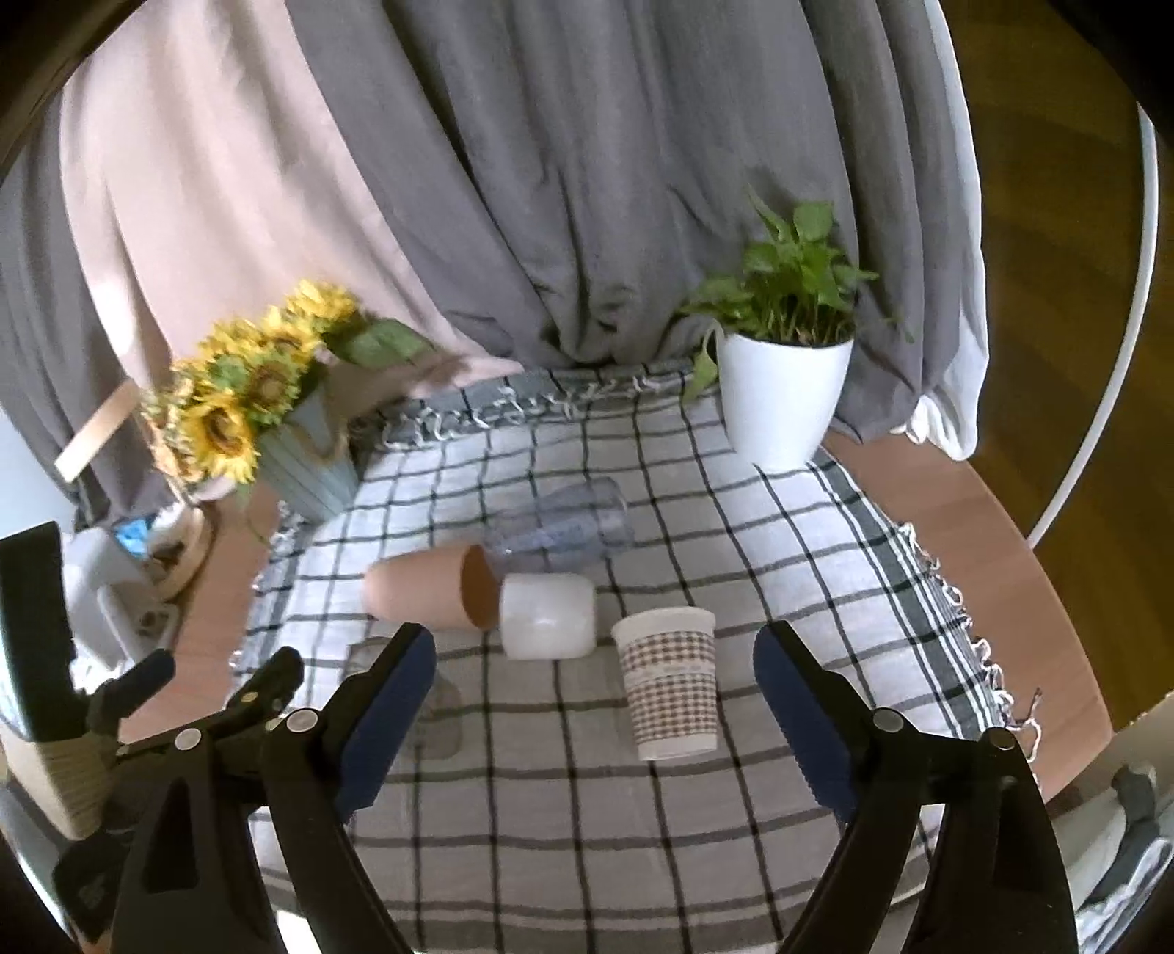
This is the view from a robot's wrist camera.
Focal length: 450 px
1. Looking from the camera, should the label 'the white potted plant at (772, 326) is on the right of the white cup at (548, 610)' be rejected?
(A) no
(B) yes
(A) no
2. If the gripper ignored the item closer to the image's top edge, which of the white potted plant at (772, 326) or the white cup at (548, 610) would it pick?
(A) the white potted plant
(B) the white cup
(B) the white cup
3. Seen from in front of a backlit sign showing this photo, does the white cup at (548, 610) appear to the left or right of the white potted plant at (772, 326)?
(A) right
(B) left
(B) left
